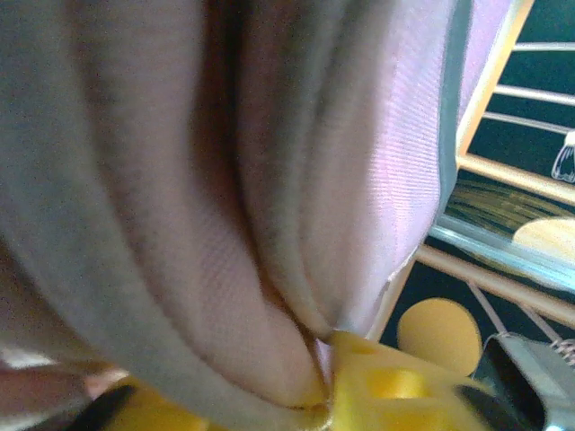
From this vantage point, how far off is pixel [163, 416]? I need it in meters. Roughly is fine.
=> 0.06 m from the camera.
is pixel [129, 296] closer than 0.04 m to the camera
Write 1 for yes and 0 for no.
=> 0
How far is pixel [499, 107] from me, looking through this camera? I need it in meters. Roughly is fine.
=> Roughly 0.54 m from the viewpoint.
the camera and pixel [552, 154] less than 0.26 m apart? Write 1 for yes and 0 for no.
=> 0
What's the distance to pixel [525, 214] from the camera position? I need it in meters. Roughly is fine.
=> Pixel [525, 214] sits about 0.72 m away.
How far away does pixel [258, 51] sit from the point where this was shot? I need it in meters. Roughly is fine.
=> Maybe 0.06 m.
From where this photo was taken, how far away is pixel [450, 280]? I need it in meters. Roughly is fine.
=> It's roughly 0.85 m from the lens.
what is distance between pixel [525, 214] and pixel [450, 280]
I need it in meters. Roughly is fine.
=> It comes to 0.23 m.
